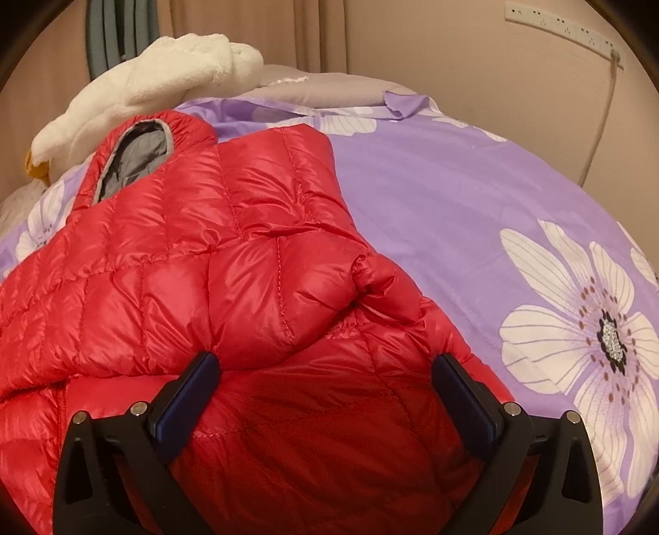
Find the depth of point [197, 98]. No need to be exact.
12 inches
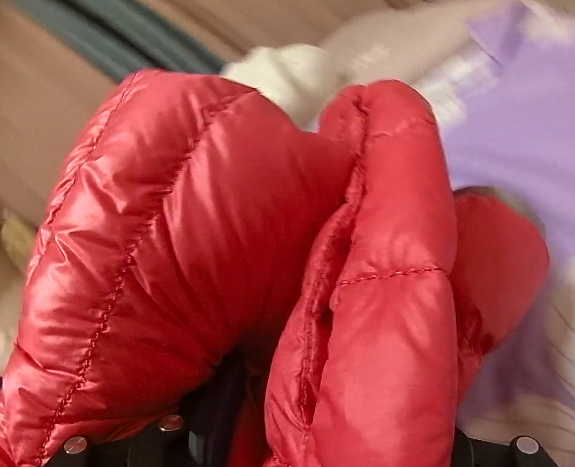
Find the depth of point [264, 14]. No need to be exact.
42 inches
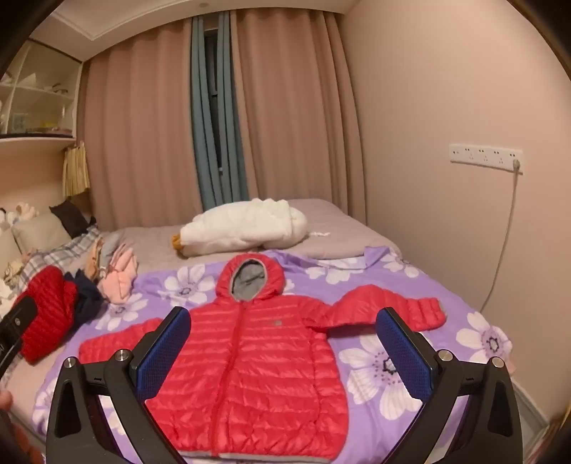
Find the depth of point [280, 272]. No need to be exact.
29 inches
